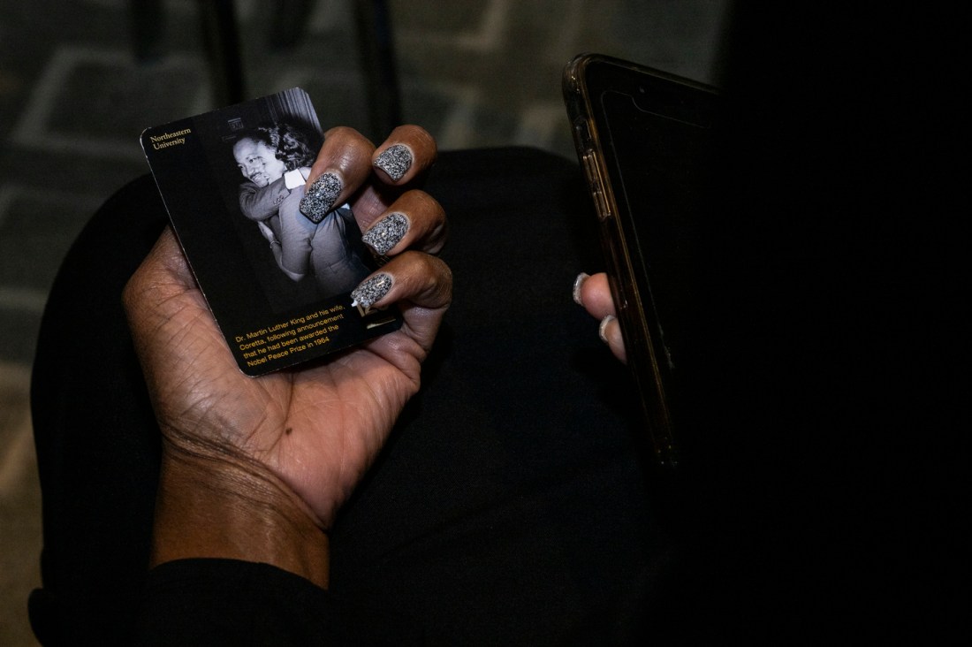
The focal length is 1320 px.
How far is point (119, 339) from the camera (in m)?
0.454
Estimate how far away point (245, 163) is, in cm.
42.0
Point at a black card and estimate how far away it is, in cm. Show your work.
Location: (263, 232)
Endpoints: (207, 114), (320, 355)
Apparent size = √((320 - 207)² + (355 - 114)²) = 266 px
True size ≈ 8.5 cm
Distance = focal length · true size / apparent size = 1320 · 8.5 / 266 = 42.2 cm
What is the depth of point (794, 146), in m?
0.330
